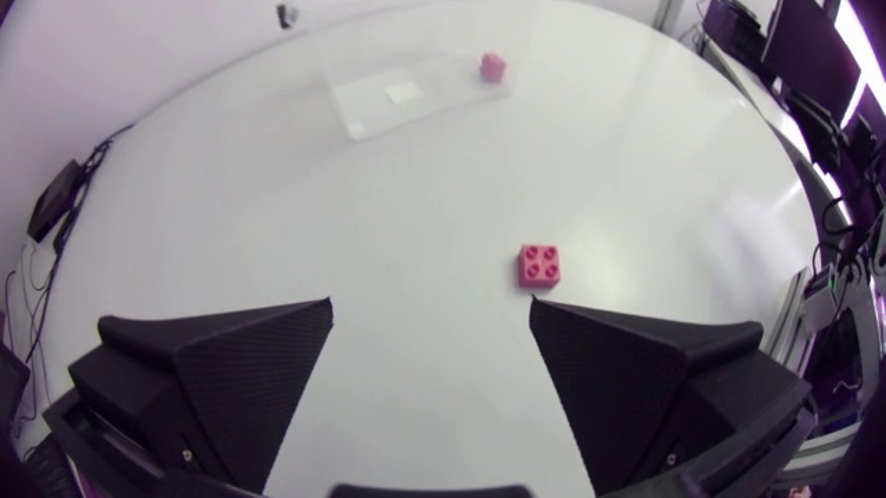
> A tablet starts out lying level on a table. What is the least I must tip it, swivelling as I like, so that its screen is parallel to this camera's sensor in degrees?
27
